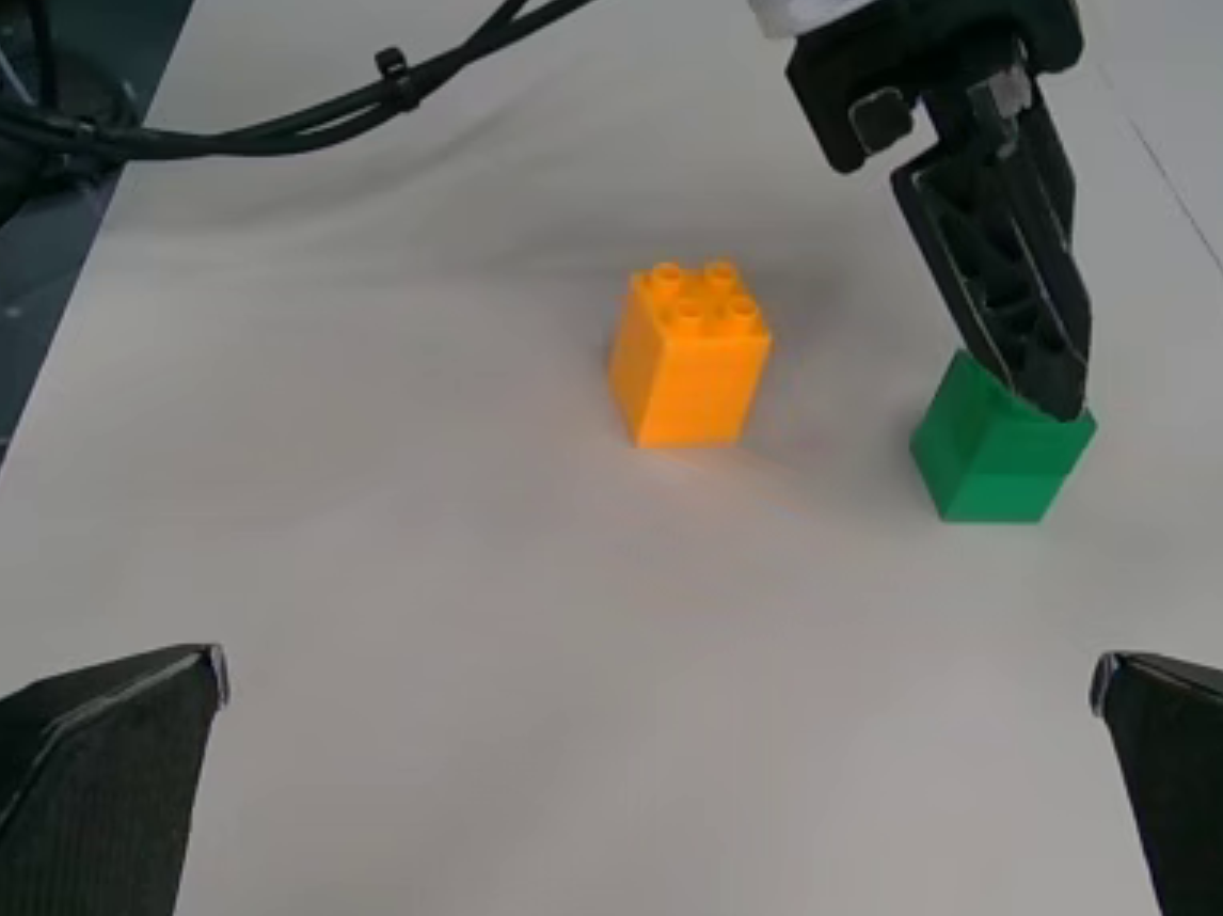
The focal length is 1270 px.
<question>Verify: width of the orange-yellow cube near (689,357) > 4 inches? (yes/no)</question>
<answer>No</answer>
<question>How far does the green cube near (1000,446) sit from the orange-yellow cube near (689,357)? No need to be exact.</question>
<answer>Approx. 3 inches</answer>
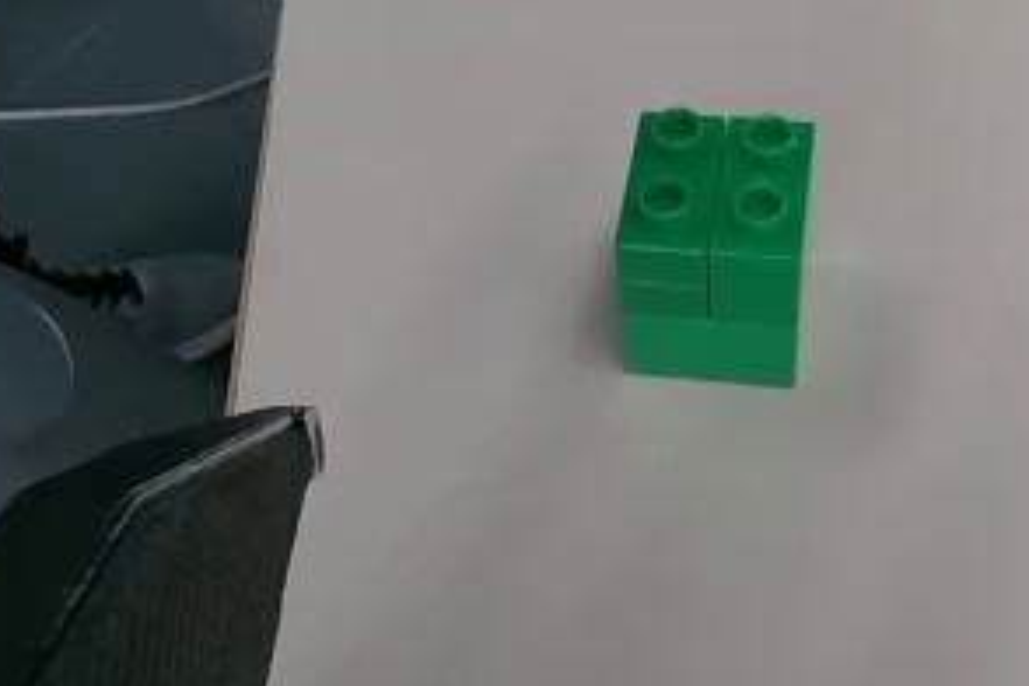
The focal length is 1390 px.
<question>Verify: width of the green cube > 2 inches? (yes/no)</question>
<answer>No</answer>
